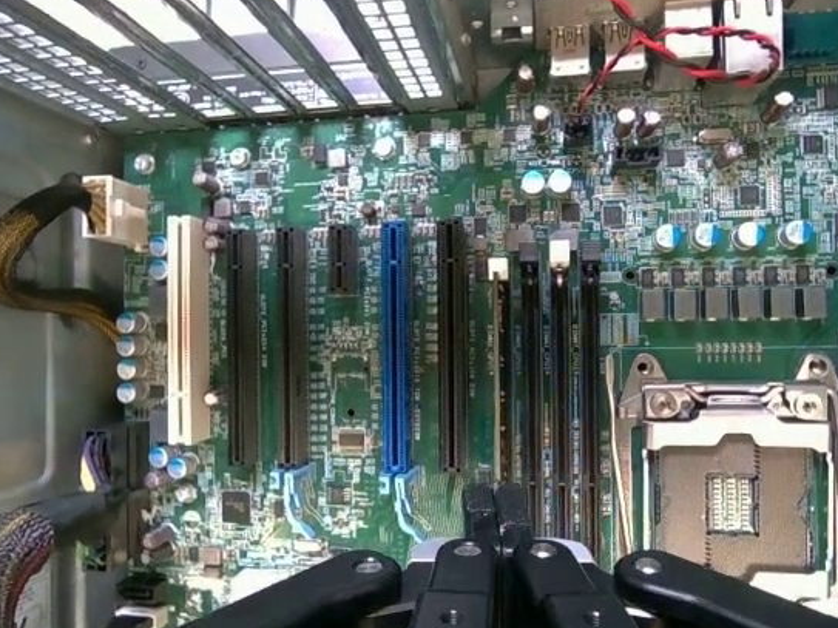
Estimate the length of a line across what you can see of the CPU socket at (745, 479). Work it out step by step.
Actual size ≈ 6.9 cm
Edge pixels: (619, 478), (836, 480)
Apparent size = √((836 − 619)² + (480 − 478)²) = 217 px
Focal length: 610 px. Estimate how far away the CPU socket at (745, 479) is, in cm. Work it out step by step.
Distance from the camera = focal length × actual size / apparent size = 610 × 6.9 / 217 = 19.4 cm
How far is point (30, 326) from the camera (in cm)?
21.1
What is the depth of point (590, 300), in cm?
21.1
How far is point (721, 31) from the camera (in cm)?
14.8
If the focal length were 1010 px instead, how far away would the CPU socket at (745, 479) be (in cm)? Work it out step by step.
Distance from the camera = focal length × actual size / apparent size = 1010 × 6.9 / 217 = 32.1 cm
